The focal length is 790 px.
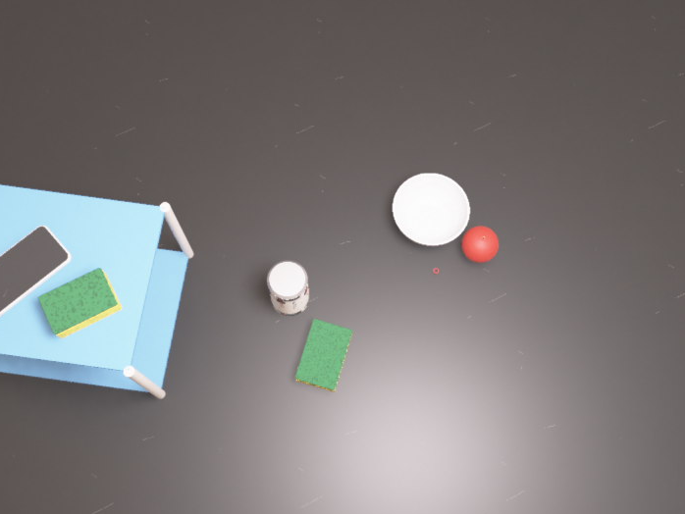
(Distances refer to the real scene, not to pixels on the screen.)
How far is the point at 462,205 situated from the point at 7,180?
83.1 cm

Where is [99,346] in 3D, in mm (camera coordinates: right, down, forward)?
(-347, 128, 1128)

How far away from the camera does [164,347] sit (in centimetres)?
135.3

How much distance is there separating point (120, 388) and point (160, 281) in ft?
0.65

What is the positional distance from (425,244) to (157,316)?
0.48 metres

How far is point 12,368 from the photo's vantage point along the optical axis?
1.34 metres

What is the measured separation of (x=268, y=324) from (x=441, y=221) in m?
0.36

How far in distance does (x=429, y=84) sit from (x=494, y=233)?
34.2 cm

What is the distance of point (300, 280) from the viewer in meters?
1.28

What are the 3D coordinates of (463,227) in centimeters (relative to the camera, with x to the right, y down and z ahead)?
(21.3, -5.3, 138.4)

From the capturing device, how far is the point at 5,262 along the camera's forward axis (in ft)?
3.79

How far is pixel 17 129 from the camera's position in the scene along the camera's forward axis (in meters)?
1.48

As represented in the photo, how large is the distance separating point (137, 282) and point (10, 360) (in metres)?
0.35

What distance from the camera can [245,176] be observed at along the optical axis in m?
1.46

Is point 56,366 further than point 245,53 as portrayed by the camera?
No

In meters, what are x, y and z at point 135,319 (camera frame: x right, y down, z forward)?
(-0.299, 0.090, 1.142)

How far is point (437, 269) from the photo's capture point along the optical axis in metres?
1.41

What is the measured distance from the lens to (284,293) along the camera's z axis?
1.27 meters

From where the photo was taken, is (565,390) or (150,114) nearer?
(565,390)

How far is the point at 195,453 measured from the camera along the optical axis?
1.31m
